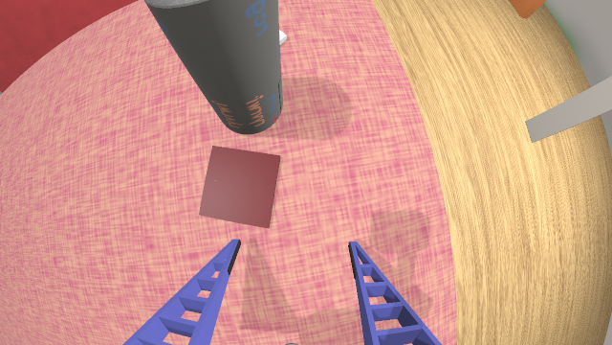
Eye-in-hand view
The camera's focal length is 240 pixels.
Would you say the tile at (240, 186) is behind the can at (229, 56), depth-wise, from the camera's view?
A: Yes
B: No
A
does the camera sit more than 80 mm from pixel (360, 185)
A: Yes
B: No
A
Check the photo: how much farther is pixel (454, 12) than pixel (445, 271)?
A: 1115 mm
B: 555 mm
A
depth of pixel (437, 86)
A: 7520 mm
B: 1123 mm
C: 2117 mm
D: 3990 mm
B
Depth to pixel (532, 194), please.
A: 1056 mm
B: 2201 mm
A
